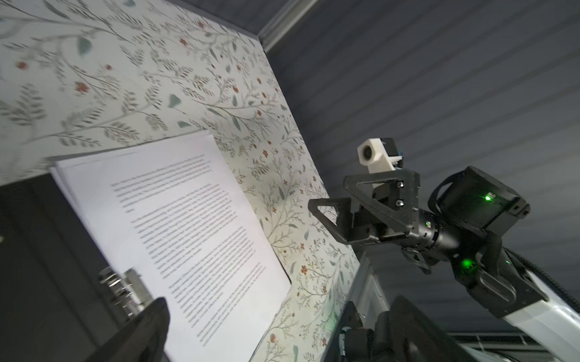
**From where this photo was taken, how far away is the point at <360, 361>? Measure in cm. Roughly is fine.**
Around 42 cm

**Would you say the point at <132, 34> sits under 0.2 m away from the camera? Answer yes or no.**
No

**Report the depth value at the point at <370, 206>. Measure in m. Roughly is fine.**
Around 0.25 m

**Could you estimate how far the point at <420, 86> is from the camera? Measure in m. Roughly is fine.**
Around 0.58 m

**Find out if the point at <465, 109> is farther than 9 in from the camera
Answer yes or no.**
Yes

